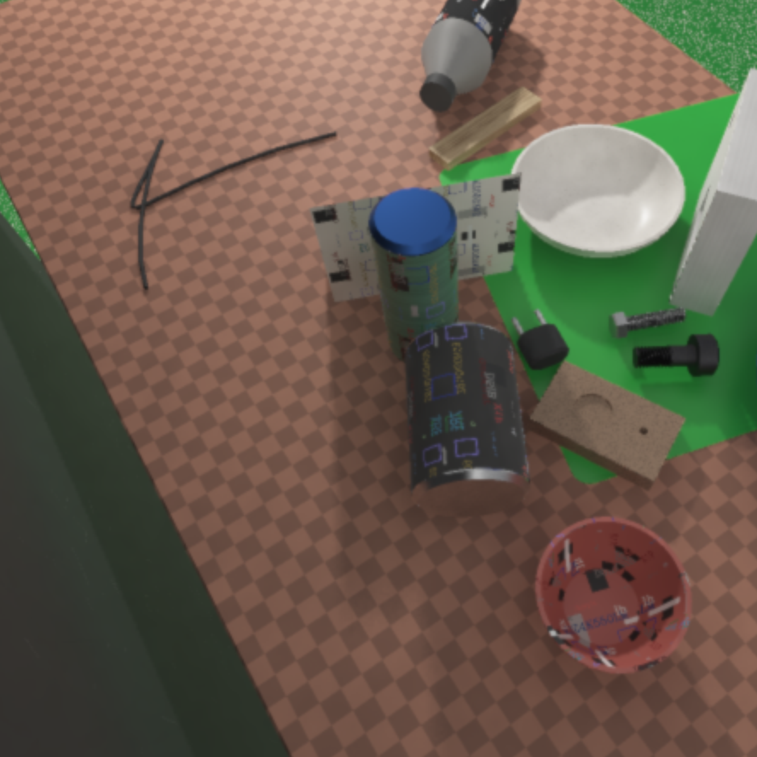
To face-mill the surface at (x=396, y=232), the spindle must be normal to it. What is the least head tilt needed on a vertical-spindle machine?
About 1°

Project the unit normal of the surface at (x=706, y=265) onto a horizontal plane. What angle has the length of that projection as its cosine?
About 0°

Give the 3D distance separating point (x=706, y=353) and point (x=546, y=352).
About 4 inches

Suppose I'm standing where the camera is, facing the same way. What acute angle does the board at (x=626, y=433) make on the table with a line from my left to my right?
About 34°

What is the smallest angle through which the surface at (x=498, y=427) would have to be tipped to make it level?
About 31°

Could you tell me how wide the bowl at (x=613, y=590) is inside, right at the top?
About 3 inches

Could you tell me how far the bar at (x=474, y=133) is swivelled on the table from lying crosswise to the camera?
About 40°

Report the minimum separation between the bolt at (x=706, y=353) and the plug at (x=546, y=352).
About 2 inches

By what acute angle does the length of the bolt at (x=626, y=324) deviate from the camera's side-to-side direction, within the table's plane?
About 8°

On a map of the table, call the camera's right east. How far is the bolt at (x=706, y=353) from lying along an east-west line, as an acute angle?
About 1°

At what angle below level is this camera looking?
About 59°

